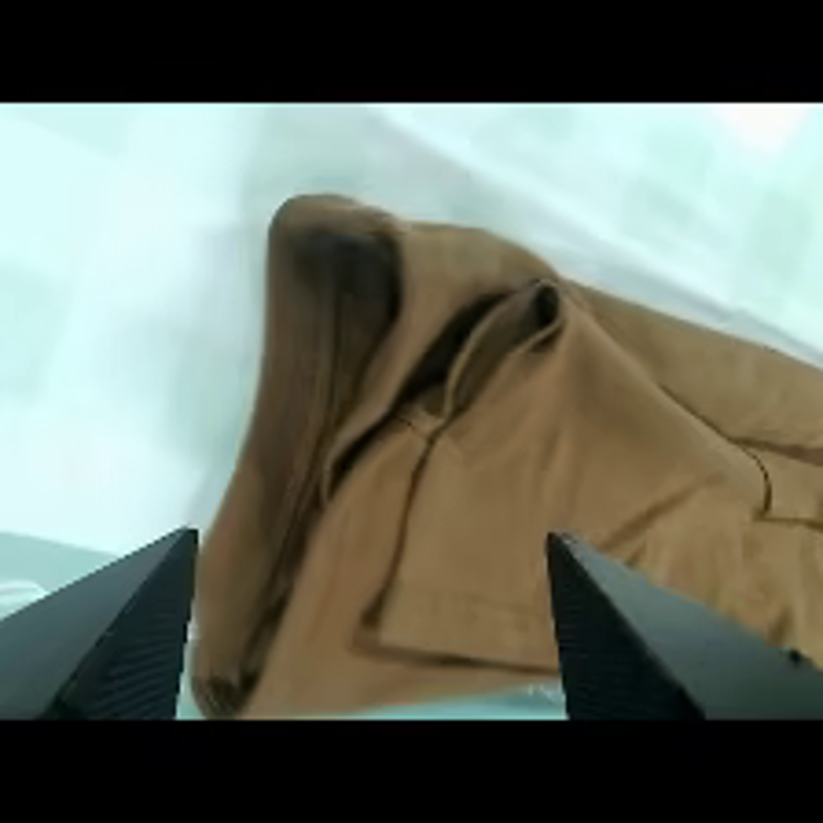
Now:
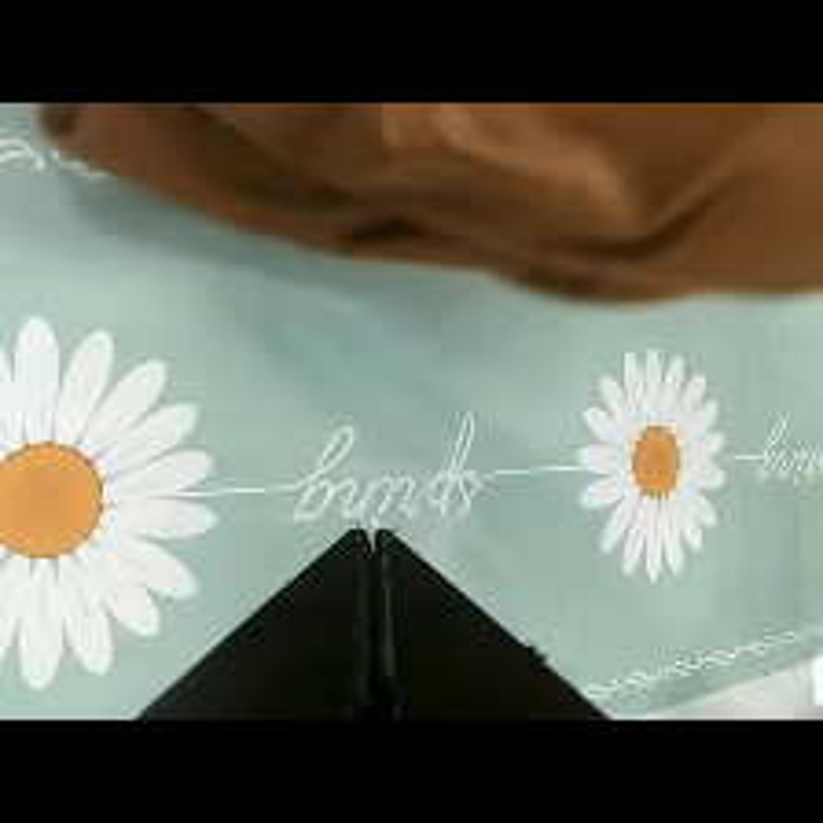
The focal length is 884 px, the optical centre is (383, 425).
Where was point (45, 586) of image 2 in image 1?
out of view
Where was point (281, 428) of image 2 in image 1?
out of view
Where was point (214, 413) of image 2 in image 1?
out of view
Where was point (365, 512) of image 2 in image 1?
out of view
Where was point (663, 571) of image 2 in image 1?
out of view
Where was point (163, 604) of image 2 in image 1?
out of view
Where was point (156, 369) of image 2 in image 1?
out of view
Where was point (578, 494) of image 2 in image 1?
out of view
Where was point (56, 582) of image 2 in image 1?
out of view
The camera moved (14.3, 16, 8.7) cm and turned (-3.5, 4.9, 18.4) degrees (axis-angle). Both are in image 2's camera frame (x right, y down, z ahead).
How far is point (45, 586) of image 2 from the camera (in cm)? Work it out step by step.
Same point in image 1: out of view, so can't triangulate
Depth by eye ≈ 29.6 cm
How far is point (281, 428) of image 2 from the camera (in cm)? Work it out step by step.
Same point in image 1: out of view, so can't triangulate
Depth by eye ≈ 34.7 cm
